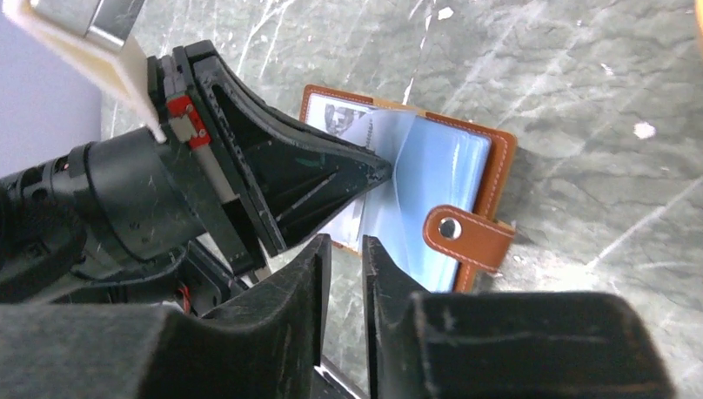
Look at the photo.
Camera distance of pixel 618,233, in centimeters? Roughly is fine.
About 16 cm.
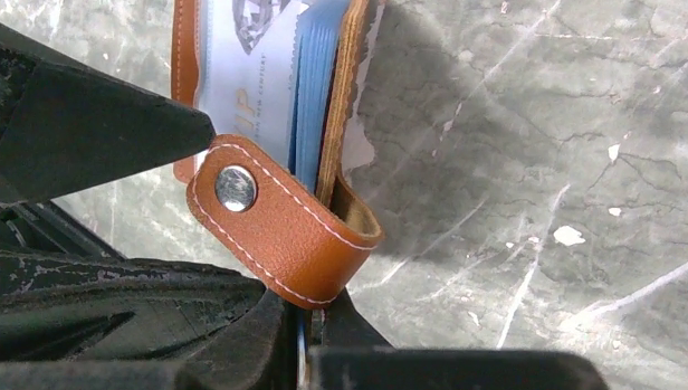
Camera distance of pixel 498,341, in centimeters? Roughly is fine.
About 17 cm.
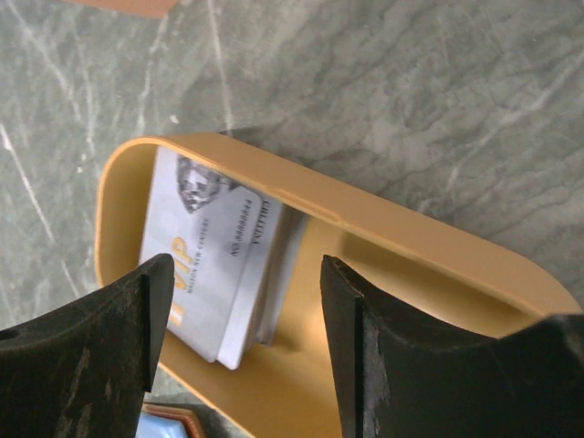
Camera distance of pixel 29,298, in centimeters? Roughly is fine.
About 32 cm.
